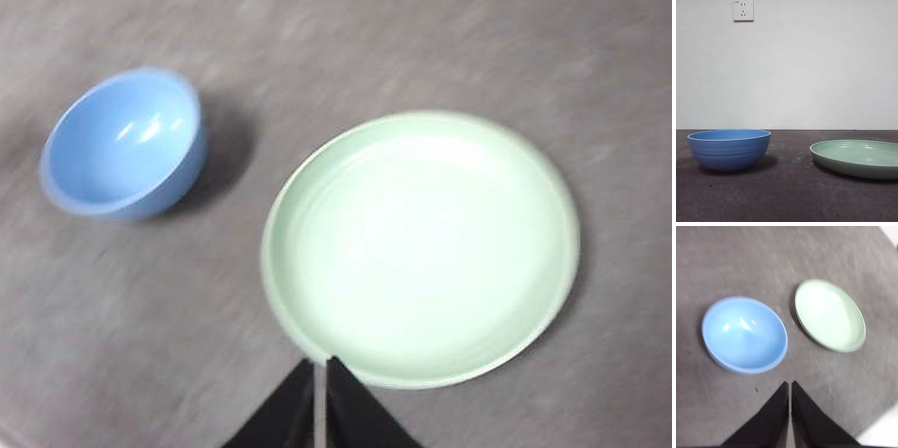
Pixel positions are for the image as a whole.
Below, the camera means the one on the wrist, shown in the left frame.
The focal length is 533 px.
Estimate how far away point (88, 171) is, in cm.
45.4
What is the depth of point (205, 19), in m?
0.546
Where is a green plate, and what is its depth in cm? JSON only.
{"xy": [421, 247], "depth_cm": 36.9}
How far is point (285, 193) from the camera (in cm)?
39.2
